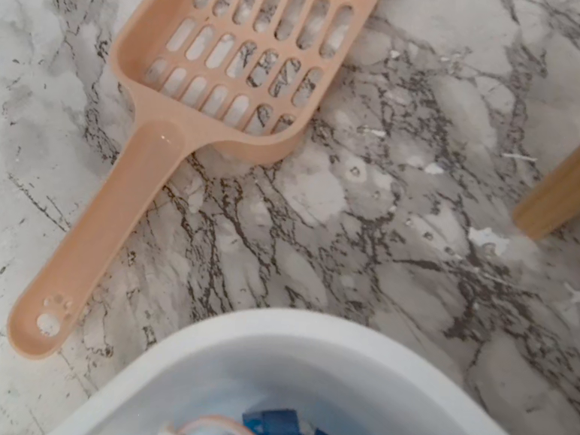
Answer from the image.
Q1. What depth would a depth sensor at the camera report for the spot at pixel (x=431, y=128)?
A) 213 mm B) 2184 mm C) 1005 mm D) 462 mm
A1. A) 213 mm

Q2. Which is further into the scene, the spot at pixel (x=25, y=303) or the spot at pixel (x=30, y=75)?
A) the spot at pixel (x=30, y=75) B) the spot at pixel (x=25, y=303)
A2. A) the spot at pixel (x=30, y=75)

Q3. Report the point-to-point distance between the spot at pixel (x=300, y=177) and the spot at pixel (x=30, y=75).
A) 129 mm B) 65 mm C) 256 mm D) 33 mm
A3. A) 129 mm

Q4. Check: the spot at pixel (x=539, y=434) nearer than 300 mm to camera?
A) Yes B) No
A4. A) Yes

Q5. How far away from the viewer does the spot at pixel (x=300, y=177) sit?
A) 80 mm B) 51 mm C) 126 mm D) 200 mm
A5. D) 200 mm

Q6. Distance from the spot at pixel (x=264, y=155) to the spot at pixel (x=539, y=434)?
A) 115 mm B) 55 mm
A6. A) 115 mm

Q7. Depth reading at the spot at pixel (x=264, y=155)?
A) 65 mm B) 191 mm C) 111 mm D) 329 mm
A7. B) 191 mm

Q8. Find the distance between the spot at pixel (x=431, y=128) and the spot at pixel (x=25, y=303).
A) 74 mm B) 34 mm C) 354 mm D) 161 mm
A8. D) 161 mm

